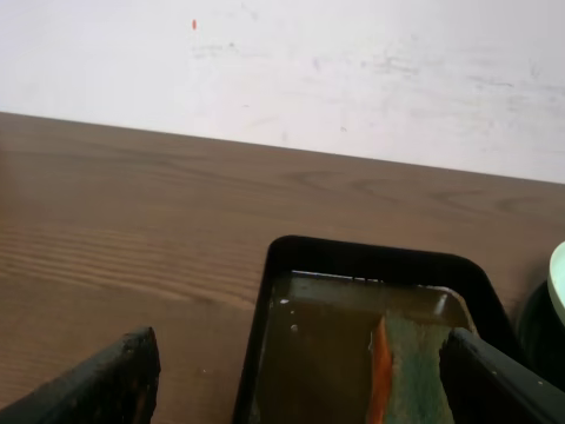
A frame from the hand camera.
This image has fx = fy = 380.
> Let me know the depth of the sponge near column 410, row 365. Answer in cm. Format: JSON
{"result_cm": 24.6}
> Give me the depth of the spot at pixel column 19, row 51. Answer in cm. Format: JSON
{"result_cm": 59.5}
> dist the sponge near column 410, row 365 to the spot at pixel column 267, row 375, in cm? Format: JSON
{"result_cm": 9.6}
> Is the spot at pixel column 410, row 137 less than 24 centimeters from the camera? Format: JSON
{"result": false}
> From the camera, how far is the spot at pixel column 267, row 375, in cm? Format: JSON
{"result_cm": 26.2}
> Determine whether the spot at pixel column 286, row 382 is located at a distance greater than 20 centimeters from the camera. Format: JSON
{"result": true}
